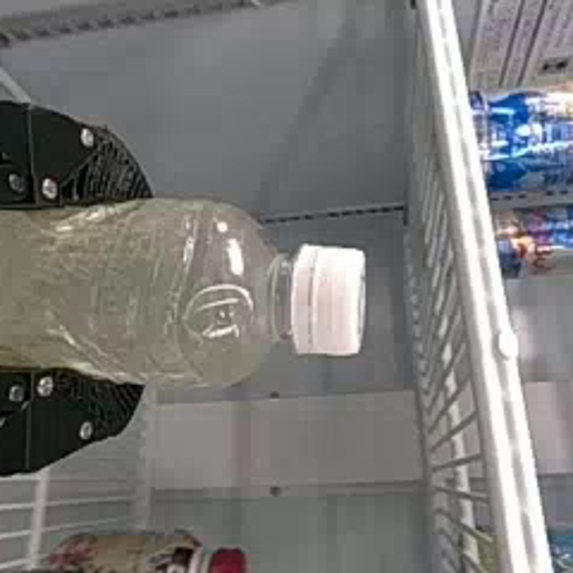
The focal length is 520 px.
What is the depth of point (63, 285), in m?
0.132
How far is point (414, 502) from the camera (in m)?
0.493
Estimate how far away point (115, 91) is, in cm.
38.3
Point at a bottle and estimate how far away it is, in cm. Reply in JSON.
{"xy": [137, 292], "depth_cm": 13.0}
